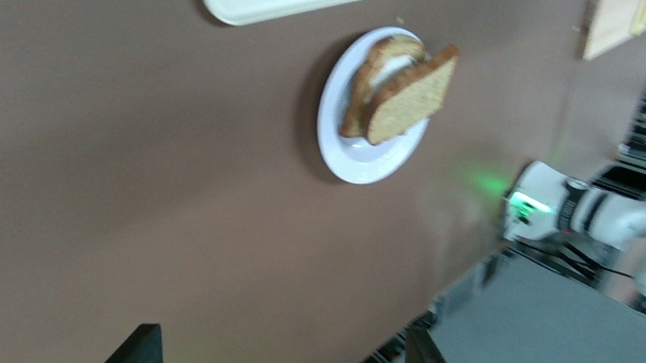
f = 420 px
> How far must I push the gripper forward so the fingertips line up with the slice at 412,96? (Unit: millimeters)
Around 386 mm.
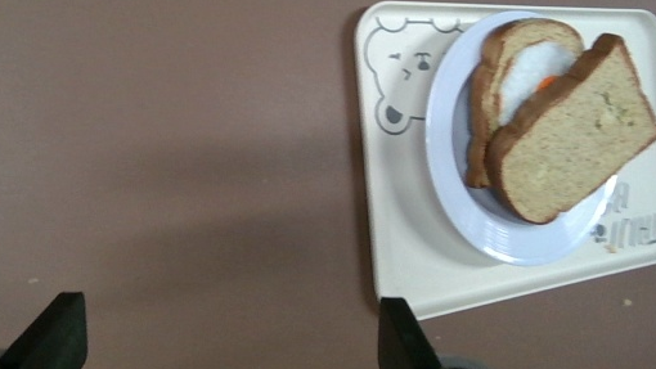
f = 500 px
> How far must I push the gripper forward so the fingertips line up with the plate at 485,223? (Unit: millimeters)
Around 268 mm.
